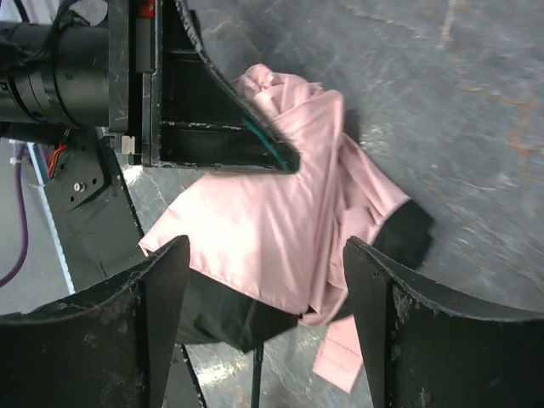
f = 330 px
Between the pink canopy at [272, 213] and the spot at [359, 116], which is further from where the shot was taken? The spot at [359, 116].
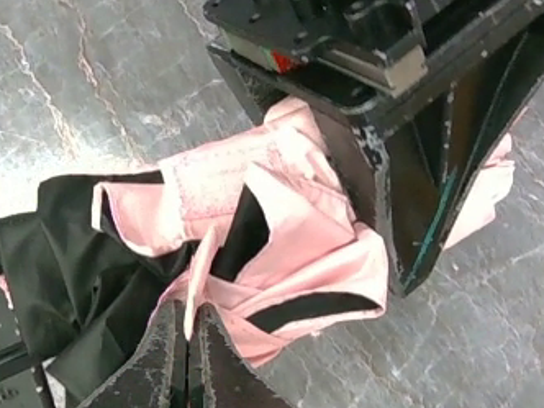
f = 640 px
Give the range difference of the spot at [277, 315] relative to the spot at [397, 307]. -14.7 cm.
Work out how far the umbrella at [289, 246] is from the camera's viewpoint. 15.8 cm.
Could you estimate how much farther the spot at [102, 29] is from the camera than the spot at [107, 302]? 15.5 cm.
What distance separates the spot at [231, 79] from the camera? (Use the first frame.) 28.1 cm.
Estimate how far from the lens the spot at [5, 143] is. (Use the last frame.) 29.6 cm.
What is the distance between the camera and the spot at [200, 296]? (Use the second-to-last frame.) 18.7 cm.
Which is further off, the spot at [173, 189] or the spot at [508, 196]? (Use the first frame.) The spot at [173, 189].
